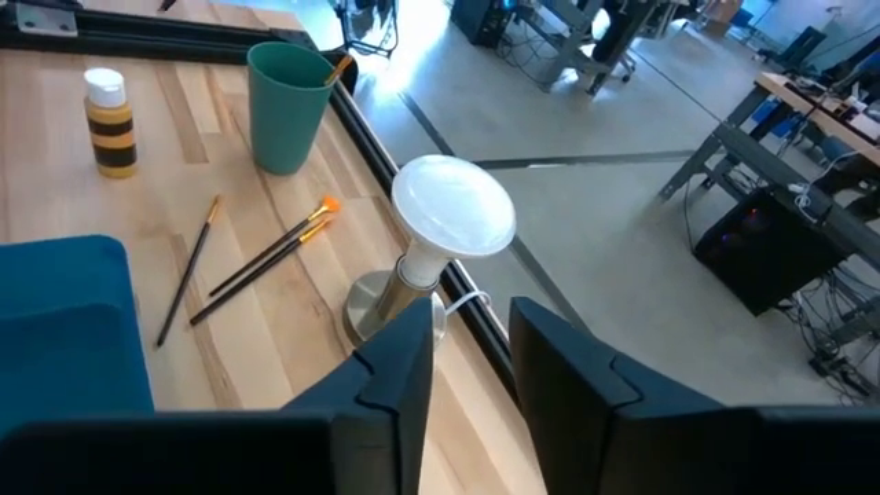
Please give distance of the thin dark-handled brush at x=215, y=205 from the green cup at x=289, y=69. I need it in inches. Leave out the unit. 6.4
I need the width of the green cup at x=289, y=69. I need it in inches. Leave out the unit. 3.0
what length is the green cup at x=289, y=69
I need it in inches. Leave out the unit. 5.4
